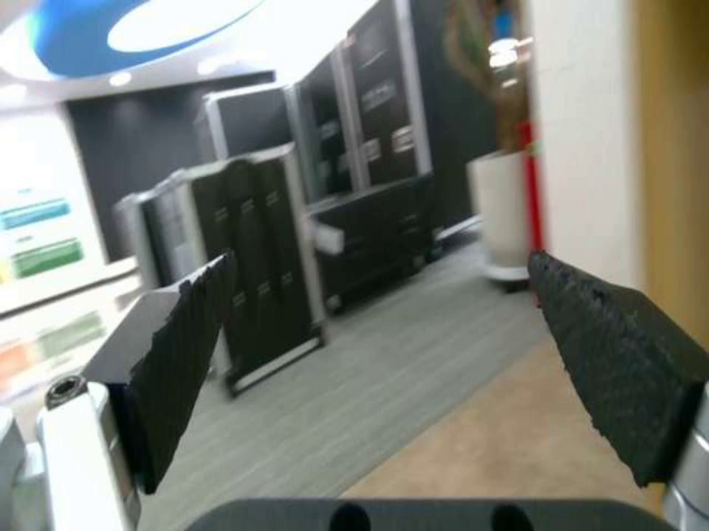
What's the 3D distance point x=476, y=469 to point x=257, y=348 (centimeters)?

Straight line: 101.3 cm.

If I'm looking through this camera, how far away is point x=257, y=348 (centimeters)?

About 157.3 cm from the camera.

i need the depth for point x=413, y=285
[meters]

Approximately 2.206 m.

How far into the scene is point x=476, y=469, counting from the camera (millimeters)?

862 mm, roughly.

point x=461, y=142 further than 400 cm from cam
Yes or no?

No

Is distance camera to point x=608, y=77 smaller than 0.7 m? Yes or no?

No

